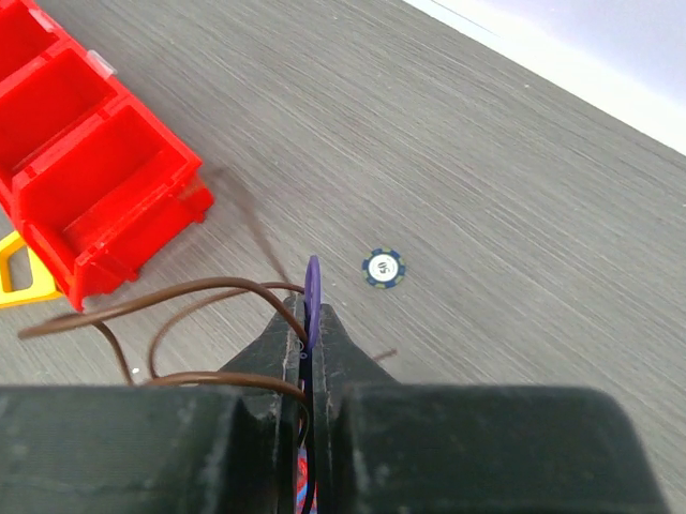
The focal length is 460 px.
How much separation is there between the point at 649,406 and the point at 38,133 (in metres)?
0.673

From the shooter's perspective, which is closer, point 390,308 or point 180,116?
point 390,308

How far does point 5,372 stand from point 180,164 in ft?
0.884

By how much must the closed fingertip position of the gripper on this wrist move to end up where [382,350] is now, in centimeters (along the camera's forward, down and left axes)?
(26.8, 6.6, -4.6)

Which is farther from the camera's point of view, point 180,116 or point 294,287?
point 180,116

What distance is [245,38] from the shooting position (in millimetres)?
572

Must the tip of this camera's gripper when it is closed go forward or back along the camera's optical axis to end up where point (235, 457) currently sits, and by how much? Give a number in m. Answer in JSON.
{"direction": "back", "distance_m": 0.106}

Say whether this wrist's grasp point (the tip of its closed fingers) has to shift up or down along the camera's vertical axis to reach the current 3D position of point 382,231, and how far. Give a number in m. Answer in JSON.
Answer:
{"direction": "up", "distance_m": 0.042}

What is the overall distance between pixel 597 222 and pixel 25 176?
1.784 ft

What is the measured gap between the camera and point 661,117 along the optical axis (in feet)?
1.568

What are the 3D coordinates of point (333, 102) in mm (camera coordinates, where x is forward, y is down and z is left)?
(524, -175, 11)

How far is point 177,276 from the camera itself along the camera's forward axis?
18.06 inches

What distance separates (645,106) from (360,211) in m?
0.307

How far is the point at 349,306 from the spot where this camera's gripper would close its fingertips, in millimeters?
287

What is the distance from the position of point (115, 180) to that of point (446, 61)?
394 mm

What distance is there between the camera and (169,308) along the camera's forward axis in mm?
447

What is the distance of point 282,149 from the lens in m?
0.506

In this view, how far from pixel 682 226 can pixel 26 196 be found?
0.615 meters

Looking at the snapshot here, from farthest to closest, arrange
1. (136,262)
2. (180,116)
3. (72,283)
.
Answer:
1. (180,116)
2. (136,262)
3. (72,283)

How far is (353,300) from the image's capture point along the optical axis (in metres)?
0.436

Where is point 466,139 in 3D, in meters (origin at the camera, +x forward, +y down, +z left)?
(0.491, -0.122, -0.128)

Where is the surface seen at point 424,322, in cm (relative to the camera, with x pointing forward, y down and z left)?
(42.3, 6.0, -7.3)

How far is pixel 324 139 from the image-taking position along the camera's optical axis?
50.6 cm

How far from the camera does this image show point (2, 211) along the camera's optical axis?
506 millimetres

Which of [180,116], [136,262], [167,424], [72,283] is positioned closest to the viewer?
[167,424]

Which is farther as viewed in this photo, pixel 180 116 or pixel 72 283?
pixel 180 116

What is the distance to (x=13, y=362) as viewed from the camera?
438 mm
